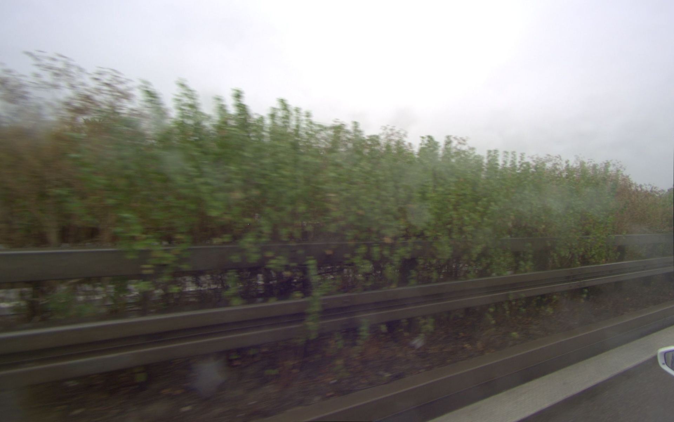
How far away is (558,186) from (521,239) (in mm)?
979

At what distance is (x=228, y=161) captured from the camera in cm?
262

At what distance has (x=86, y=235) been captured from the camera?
321cm

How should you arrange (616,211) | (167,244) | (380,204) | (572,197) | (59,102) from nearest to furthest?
(167,244) < (380,204) < (59,102) < (572,197) < (616,211)

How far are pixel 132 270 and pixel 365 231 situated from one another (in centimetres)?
178

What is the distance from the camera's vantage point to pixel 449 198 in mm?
3664

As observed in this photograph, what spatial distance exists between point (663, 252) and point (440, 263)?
7.51 m

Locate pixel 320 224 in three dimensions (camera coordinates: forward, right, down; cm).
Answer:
(281, -16, 9)

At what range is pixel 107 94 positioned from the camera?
2.70 metres

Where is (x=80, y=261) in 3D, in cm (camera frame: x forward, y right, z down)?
(226, -170, 30)

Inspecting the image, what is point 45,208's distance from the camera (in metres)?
3.19

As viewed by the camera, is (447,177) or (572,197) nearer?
(447,177)

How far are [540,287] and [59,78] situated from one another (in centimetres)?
573

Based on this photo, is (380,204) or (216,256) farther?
(380,204)

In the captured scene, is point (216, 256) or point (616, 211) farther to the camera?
point (616, 211)

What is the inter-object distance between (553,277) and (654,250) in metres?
5.58

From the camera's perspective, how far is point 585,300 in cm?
540

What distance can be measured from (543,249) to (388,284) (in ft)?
9.50

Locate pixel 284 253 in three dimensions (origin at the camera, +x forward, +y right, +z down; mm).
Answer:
(2774, -446, 307)

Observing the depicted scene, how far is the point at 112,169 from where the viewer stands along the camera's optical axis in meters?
2.50

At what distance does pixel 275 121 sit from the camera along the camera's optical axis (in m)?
2.80

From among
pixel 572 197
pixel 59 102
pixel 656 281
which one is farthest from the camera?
pixel 656 281

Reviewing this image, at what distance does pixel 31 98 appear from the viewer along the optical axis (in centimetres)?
288
